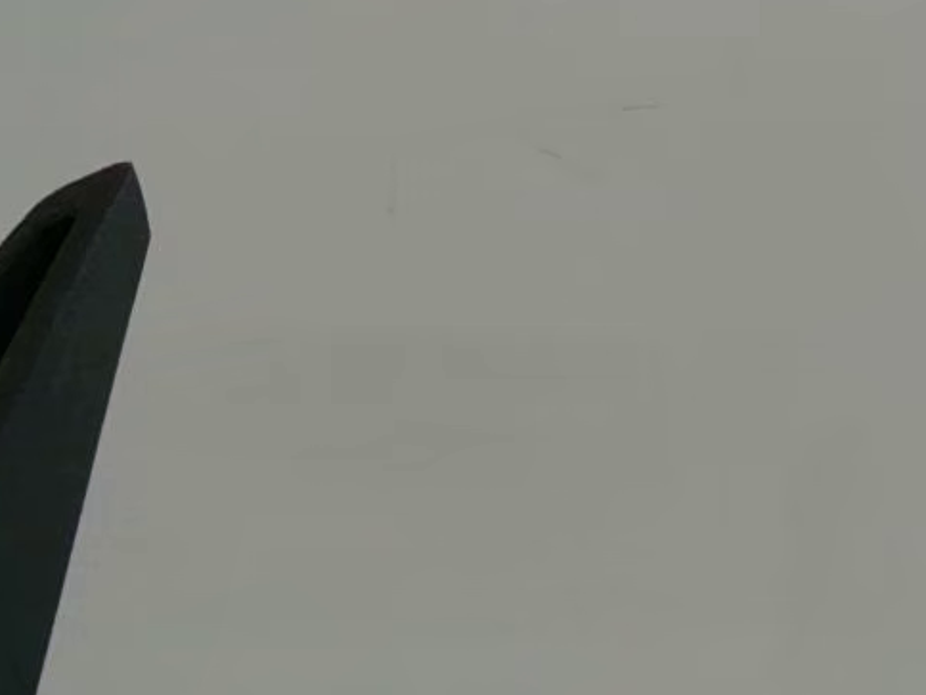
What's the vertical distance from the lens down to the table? Roughly 7.9 in.
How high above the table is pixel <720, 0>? Roughly 0.0 in.
